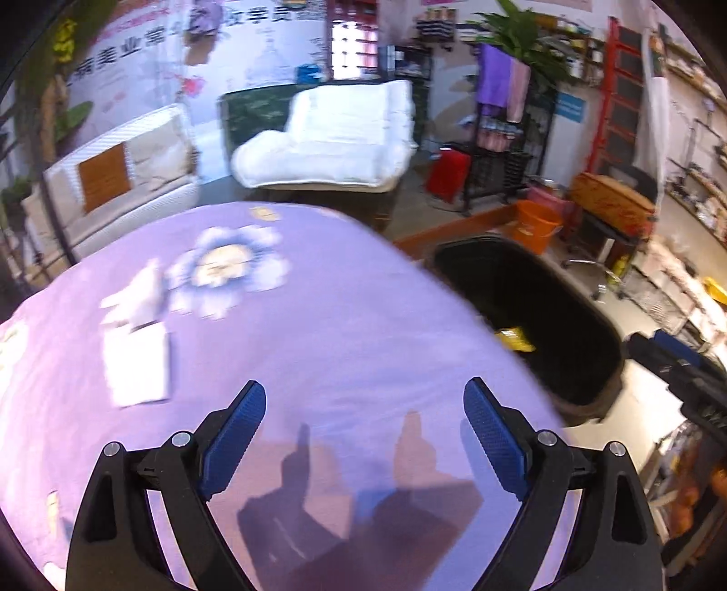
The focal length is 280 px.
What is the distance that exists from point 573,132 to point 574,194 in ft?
2.572

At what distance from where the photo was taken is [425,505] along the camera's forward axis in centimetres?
11.4

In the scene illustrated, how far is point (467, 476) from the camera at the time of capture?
0.124 m

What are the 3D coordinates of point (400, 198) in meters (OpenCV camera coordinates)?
(0.214, -0.632, 1.567)

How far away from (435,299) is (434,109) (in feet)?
9.517

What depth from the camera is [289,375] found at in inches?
7.16

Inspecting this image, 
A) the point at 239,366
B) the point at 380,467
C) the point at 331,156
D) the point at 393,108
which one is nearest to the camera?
the point at 380,467

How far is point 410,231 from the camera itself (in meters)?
1.299

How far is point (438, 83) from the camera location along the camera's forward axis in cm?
204.6

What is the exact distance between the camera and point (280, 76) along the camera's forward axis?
1.734m

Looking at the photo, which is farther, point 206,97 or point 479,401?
point 206,97

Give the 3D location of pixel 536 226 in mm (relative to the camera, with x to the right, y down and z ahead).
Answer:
(967, -447, 1316)

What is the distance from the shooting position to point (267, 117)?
161.4 cm

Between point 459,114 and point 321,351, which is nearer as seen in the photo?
point 321,351

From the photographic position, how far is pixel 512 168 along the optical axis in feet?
5.036

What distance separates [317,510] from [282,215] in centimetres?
31.5

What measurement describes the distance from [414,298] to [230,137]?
6.862 ft

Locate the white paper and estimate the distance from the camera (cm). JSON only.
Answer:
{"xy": [135, 363], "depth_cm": 16.9}
